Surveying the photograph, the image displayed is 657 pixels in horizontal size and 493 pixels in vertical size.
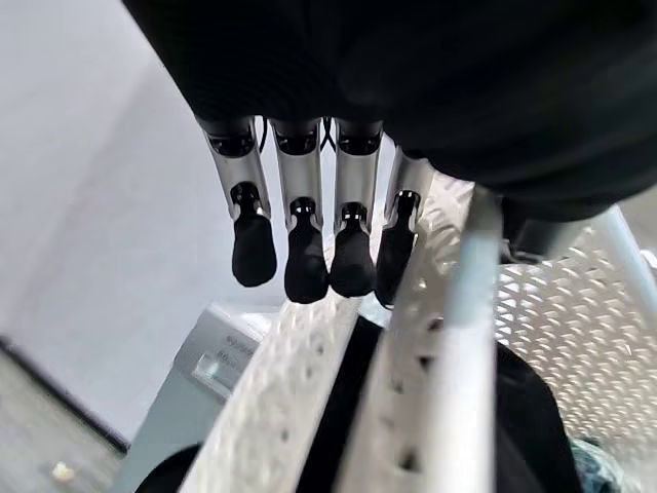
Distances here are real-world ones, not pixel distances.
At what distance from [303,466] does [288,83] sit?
12.3 cm

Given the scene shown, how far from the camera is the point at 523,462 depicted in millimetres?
136

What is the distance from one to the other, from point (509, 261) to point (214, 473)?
0.383ft

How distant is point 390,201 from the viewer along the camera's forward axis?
105 mm

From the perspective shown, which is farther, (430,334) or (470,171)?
(430,334)

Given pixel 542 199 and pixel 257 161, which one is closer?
pixel 542 199

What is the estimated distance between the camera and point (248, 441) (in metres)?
0.11

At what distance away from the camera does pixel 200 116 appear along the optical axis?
0.07 m

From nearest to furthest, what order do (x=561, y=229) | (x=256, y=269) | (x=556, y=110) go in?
(x=556, y=110)
(x=561, y=229)
(x=256, y=269)

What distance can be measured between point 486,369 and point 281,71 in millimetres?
94

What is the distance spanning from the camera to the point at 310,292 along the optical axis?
0.10 metres

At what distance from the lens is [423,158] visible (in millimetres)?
93

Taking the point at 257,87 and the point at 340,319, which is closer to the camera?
the point at 257,87

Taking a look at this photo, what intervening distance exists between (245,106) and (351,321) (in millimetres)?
70

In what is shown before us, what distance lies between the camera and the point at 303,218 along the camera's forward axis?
110 mm

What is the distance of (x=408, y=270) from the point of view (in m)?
0.09

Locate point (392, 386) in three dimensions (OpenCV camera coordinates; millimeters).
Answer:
(18, 39, 103)

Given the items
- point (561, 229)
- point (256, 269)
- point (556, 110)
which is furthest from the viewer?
point (256, 269)

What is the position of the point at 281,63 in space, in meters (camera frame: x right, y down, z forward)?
(-0.009, -0.033, 0.052)

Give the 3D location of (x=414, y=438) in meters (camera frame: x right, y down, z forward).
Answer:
(0.023, 0.050, 0.092)

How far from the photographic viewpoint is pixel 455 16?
5.4 centimetres

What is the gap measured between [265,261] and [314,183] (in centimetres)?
3.2
